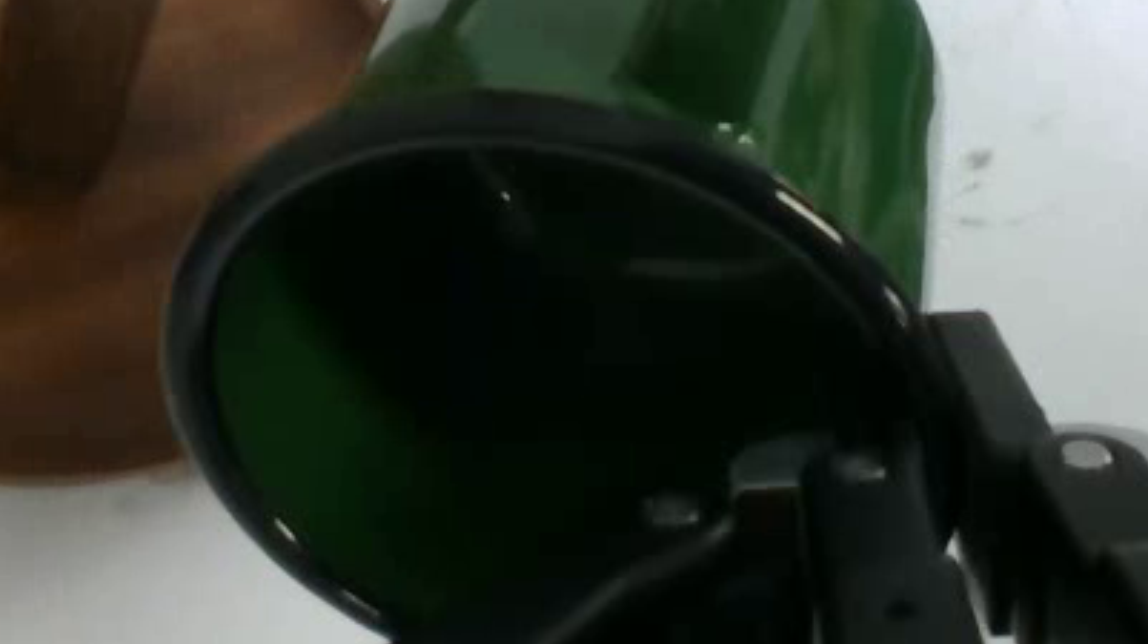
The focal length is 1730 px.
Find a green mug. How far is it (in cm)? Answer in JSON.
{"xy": [594, 247], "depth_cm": 24.2}
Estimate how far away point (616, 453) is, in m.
0.234
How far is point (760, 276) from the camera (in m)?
0.232
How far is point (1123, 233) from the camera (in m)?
0.460
